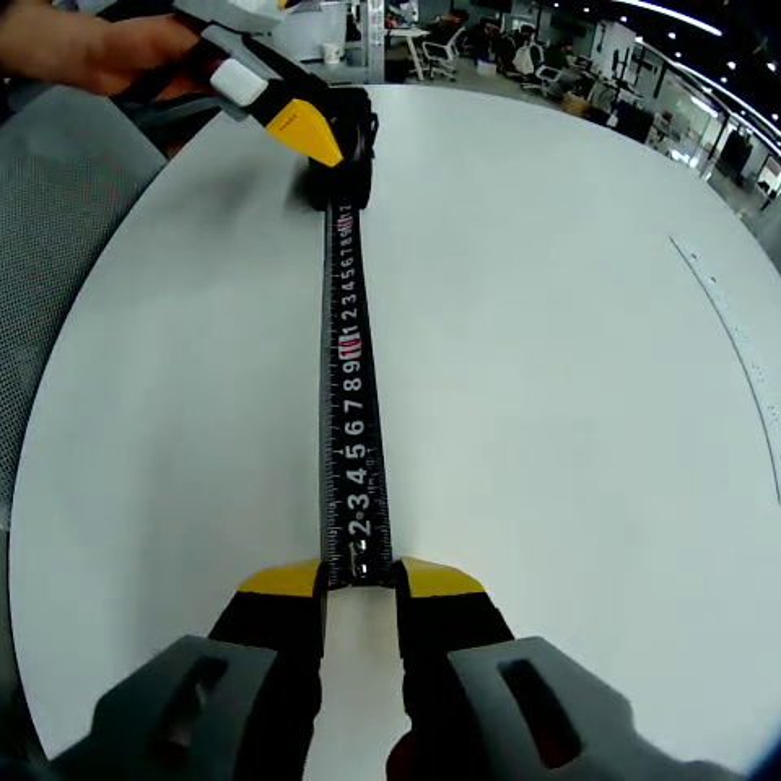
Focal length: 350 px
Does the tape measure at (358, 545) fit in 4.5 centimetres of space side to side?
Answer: Yes.
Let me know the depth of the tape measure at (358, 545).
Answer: Roughly 0.113 metres.
